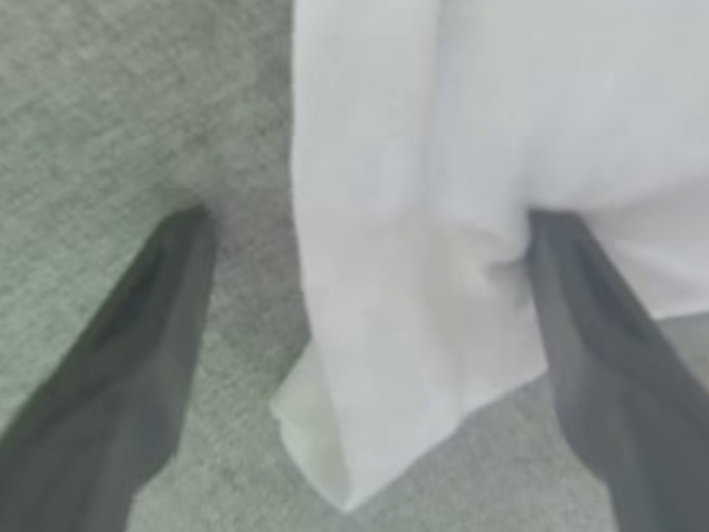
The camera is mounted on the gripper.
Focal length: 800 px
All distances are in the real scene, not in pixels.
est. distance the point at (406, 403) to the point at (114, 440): 44 millimetres
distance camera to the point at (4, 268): 101 millimetres
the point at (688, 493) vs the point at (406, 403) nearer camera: The point at (688, 493)
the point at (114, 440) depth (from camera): 77 millimetres
